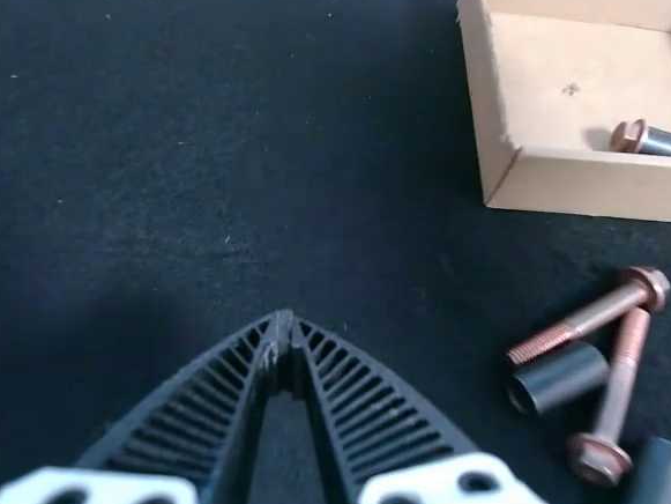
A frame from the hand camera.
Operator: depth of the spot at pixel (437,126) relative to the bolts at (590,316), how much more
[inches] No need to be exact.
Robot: 2 inches
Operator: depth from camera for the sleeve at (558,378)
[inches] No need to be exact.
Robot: 7 inches
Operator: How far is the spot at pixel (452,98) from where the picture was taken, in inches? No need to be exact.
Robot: 10 inches
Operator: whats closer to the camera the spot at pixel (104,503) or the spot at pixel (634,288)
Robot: the spot at pixel (104,503)
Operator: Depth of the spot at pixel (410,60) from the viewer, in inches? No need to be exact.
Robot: 11 inches
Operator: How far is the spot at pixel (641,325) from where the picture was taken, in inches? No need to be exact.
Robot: 8 inches
